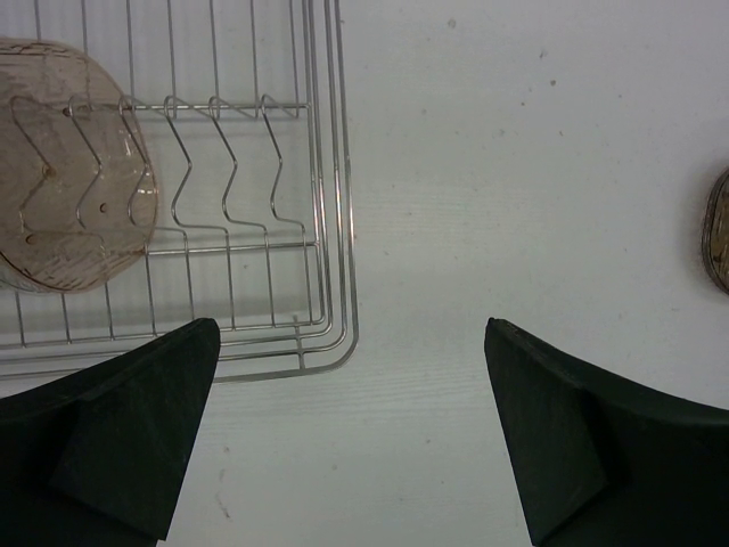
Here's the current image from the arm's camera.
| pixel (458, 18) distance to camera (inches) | 15.3 |
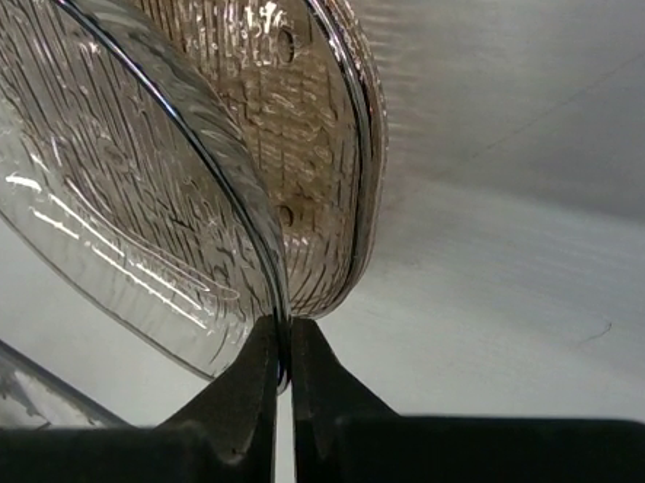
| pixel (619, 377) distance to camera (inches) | 6.9 |
